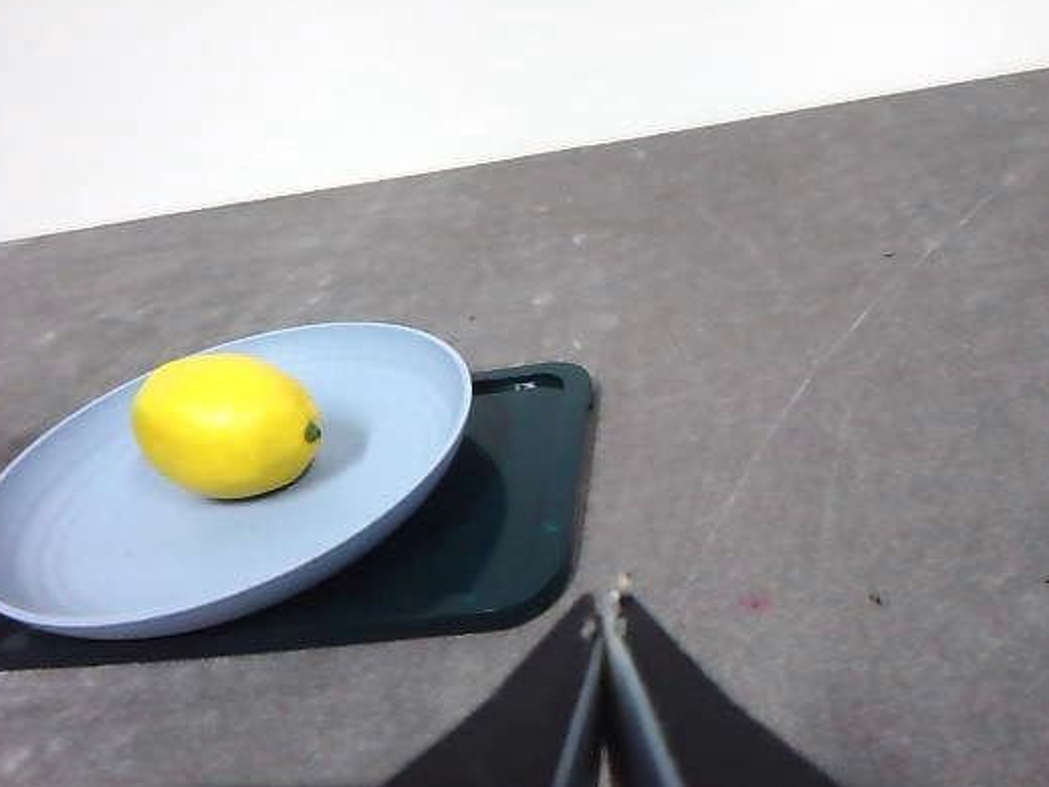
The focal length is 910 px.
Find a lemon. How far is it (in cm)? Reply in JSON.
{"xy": [222, 422], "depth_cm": 33.9}
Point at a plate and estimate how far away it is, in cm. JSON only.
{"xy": [85, 543], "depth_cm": 36.1}
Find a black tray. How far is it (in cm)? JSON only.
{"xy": [483, 555], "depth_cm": 32.4}
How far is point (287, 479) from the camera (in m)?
0.362
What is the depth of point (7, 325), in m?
0.615
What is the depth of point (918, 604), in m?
0.278
